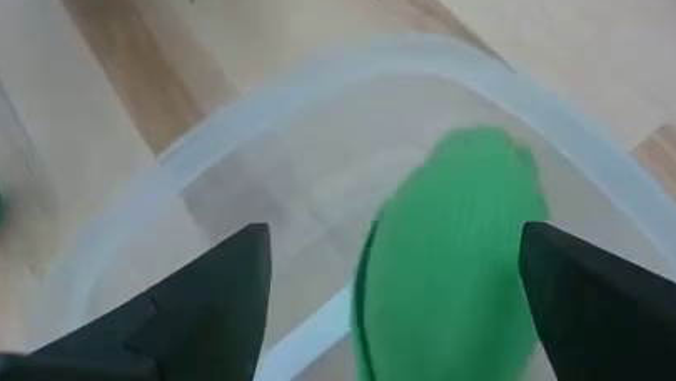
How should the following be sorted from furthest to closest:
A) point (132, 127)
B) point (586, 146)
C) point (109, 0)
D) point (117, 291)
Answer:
point (109, 0) → point (132, 127) → point (117, 291) → point (586, 146)

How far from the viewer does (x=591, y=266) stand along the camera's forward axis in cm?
8.3

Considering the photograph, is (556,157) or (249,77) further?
(249,77)

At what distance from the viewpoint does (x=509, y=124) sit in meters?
0.20

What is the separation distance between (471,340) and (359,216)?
81mm

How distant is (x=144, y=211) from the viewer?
219 millimetres

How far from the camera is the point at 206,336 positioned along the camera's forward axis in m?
0.07

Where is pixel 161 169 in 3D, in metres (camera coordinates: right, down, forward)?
(-0.072, -0.009, 0.223)

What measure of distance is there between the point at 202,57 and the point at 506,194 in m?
0.16

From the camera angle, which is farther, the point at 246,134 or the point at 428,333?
the point at 246,134

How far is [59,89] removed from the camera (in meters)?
0.25

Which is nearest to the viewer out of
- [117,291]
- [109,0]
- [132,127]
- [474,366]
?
[474,366]

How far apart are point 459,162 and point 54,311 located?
0.17 m

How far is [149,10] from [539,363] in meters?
0.22

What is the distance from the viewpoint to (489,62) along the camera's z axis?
0.672 ft

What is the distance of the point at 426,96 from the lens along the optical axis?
207 mm

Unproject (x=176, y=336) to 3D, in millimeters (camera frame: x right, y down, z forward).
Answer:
(-19, 17, 64)

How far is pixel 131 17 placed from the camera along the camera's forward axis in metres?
0.25

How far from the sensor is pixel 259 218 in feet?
0.68

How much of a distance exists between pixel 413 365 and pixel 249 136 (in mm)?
126

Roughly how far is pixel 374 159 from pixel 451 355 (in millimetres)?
96

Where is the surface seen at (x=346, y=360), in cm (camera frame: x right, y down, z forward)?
(0.3, 5.4, 17.9)

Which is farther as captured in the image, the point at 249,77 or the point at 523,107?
the point at 249,77
